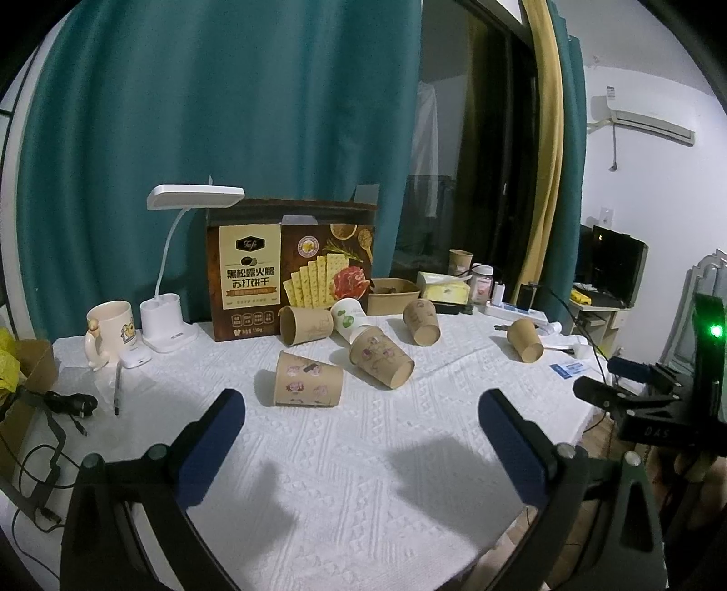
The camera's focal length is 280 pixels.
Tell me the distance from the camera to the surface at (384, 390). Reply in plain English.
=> 41.1 cm or so.
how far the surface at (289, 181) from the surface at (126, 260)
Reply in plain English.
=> That's roughly 39.0 cm.
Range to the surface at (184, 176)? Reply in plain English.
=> It's about 41.8 cm away.
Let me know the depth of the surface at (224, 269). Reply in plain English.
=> Around 44.2 cm.
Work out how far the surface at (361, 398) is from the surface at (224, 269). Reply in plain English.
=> Just about 31.2 cm.
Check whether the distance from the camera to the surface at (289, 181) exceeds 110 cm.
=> no
